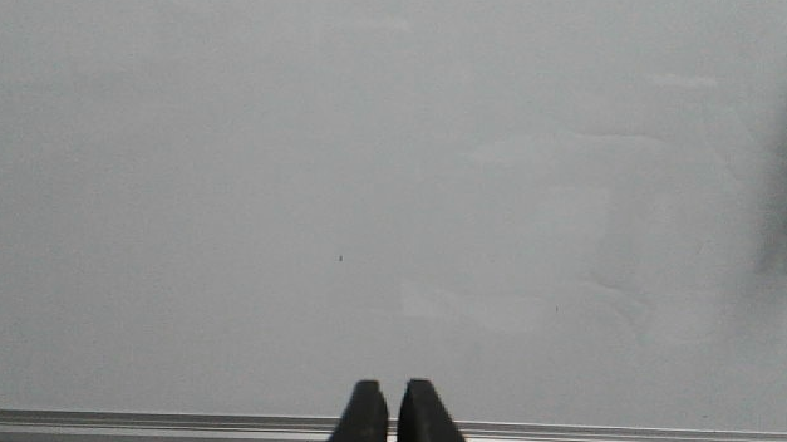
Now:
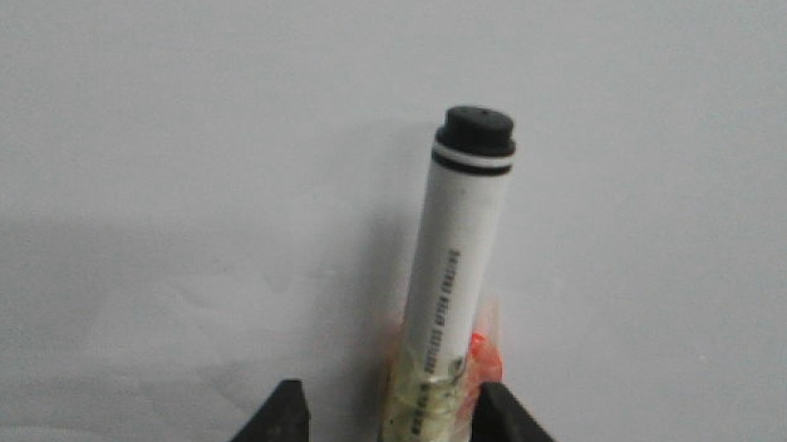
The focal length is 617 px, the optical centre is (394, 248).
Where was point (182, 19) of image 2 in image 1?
out of view
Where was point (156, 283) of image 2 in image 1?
[729, 31]
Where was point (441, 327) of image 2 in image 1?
out of view
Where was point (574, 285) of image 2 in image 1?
out of view
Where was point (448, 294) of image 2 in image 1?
out of view
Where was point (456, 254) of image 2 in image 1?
out of view
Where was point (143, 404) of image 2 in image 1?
[702, 117]
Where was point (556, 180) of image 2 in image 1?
out of view
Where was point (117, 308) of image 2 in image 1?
[706, 47]
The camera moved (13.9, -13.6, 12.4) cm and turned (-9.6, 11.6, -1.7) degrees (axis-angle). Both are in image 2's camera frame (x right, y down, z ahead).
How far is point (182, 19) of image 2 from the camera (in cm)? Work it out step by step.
Match in image 1: out of view, so can't triangulate
Depth ~ 11.1 cm
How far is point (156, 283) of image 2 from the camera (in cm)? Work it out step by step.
Match in image 1: (729, 31)
Lens distortion: small
Without the rotation = (729, 31) rotated by (9.6, -11.6, 1.7) degrees = (606, -60)
Parallax in x = 606 - 156 = 450 px
Pixels from centre = 606 - 394 = 212 px
Depth = (focal length * move right - pixels from centre * move ahead) / parallax = (617 * 13.9 - 212 * 12.4) / 450 = (8576.3 - 2628.8) / 450 = 5947.5 / 450 = 13.2 cm
